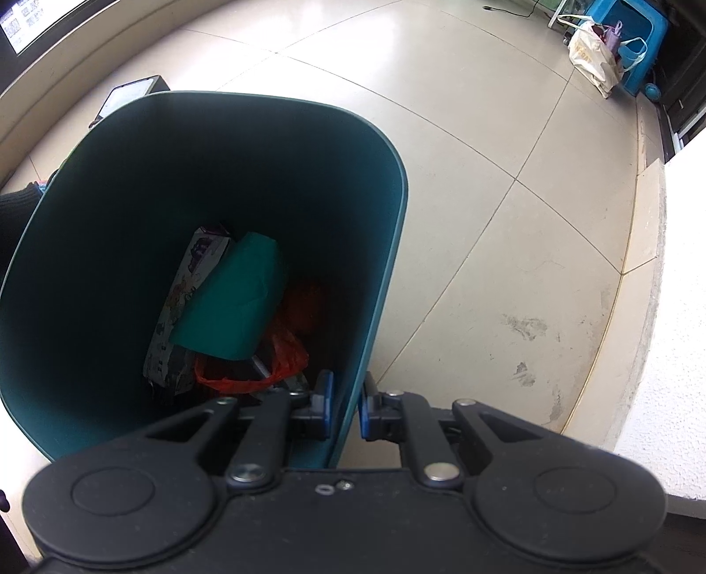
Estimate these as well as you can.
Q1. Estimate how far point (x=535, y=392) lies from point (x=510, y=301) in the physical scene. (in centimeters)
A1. 14.0 cm or so.

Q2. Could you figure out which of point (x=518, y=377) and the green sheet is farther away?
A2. Point (x=518, y=377) sits farther back.

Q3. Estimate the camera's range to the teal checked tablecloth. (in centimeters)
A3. I can't tell, because I don't see any teal checked tablecloth.

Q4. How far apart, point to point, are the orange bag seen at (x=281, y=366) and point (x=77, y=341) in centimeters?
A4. Roughly 17.5 cm.

